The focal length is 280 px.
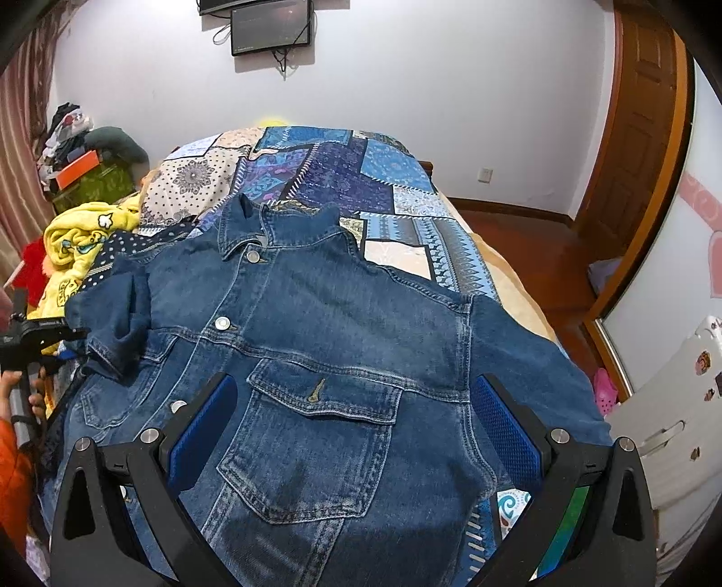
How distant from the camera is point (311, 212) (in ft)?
1.307

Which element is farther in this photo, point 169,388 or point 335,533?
point 169,388

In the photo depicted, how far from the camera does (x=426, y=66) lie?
102.4 cm

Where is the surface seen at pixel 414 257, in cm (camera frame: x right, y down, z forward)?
(8.7, -5.6, 38.0)

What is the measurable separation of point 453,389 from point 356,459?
0.359 feet

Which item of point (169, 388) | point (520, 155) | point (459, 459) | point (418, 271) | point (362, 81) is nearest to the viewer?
point (459, 459)

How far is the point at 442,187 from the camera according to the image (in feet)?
5.146

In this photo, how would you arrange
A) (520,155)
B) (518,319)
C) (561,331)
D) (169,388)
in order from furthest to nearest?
1. (520,155)
2. (561,331)
3. (518,319)
4. (169,388)

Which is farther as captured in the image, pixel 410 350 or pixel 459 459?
pixel 410 350

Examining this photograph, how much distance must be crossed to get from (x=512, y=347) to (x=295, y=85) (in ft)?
4.867

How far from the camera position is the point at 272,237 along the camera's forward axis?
0.351 m

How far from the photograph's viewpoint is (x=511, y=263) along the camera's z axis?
50.52 inches

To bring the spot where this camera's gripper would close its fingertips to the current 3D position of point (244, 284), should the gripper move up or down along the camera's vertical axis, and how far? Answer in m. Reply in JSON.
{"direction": "up", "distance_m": 0.052}

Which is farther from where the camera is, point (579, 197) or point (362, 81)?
point (579, 197)

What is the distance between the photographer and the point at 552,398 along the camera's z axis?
0.214m

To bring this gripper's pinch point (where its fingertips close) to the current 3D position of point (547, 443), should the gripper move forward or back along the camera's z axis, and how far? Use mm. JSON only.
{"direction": "back", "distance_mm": 73}

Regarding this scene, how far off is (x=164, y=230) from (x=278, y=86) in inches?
44.21

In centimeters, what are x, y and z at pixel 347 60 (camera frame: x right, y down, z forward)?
(-2.2, -117.7, 101.4)

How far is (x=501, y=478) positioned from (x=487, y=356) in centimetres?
11.7

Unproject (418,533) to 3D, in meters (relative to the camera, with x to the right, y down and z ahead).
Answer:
(0.042, 0.147, 0.124)

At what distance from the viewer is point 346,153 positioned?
608 millimetres

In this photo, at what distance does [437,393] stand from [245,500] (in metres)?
0.181

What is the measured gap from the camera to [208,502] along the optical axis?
0.129m

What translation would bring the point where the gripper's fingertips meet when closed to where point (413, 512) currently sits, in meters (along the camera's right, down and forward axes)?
(0.038, 0.101, 0.008)

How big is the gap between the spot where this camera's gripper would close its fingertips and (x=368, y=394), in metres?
0.111

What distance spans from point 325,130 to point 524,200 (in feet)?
5.179

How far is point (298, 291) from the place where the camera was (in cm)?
31.6
